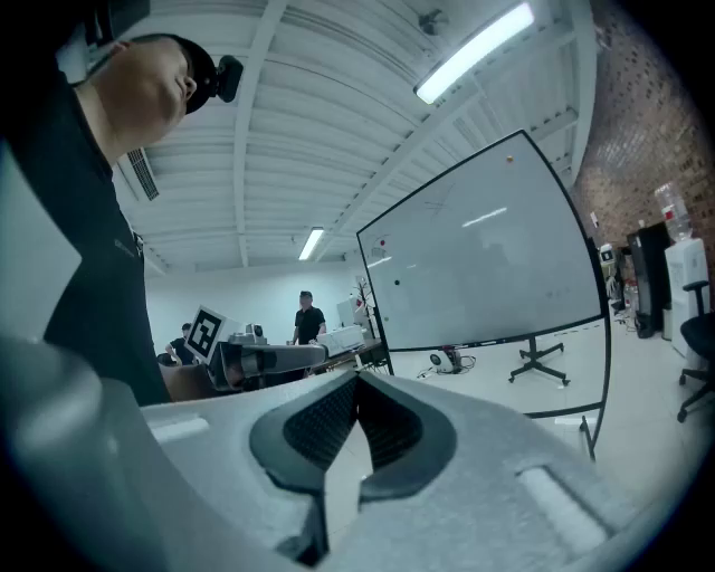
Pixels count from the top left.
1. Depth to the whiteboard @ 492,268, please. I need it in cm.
64.0 cm
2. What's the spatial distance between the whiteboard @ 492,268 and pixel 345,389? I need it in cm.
83.2 cm
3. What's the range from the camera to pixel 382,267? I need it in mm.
1098 mm
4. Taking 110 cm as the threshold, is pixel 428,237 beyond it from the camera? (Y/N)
N
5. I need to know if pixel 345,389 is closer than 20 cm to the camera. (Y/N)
Y
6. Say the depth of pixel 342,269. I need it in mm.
4744 mm
